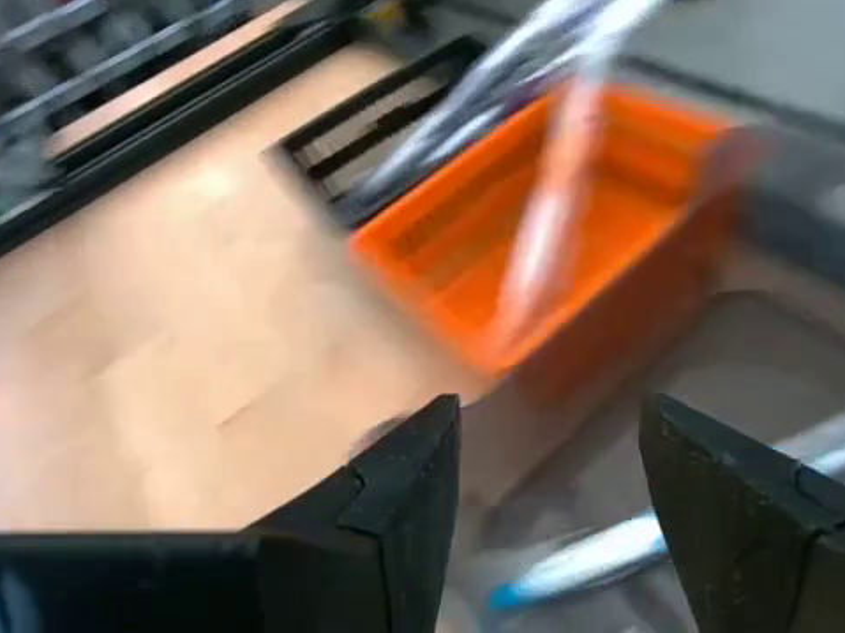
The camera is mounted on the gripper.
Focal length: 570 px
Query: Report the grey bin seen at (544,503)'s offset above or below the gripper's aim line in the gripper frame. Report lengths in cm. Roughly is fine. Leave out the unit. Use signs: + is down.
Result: 9
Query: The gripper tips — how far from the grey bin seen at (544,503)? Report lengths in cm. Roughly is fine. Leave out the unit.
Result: 13
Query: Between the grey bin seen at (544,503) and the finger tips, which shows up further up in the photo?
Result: the finger tips
